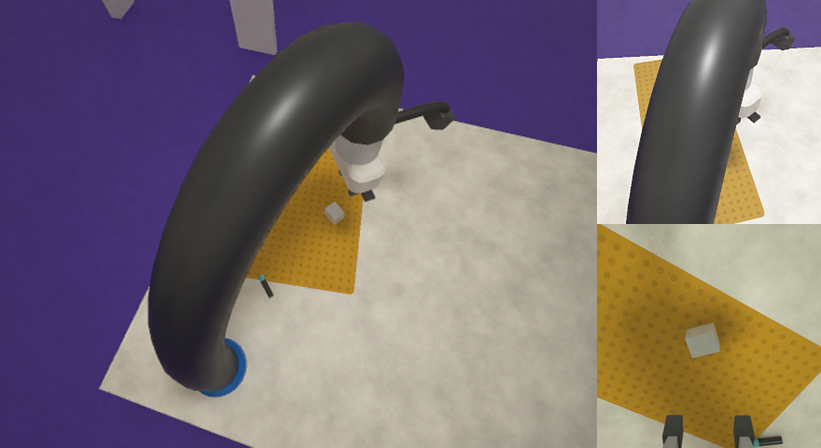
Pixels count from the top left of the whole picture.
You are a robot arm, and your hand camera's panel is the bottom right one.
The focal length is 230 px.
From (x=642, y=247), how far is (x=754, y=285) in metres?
0.116

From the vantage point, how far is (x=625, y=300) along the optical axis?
0.802 feet

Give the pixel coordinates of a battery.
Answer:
(768,441)

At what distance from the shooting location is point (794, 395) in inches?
11.83

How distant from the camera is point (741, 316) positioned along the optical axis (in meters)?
0.251

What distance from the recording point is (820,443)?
342mm

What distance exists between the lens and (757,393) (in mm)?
299

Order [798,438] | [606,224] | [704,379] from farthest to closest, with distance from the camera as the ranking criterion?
[798,438] → [704,379] → [606,224]

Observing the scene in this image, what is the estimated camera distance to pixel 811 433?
333mm

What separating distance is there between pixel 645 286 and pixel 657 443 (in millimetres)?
241

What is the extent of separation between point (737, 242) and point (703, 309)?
76 mm

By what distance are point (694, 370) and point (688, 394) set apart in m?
0.039

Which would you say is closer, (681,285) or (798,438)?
(681,285)

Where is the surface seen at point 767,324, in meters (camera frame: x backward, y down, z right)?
(-0.256, -0.012, 0.065)

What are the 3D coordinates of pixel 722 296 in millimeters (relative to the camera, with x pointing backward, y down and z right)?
(-242, -42, 14)

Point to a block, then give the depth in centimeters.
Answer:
(702, 340), 23.9 centimeters

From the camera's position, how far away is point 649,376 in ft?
0.948

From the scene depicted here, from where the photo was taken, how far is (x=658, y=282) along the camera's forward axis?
9.27 inches
